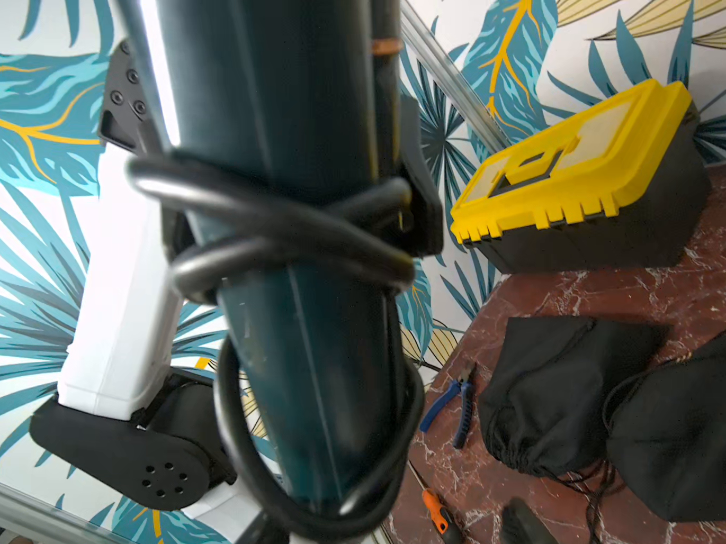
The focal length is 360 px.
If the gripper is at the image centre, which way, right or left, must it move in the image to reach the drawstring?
right
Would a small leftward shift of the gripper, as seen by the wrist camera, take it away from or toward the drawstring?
away from
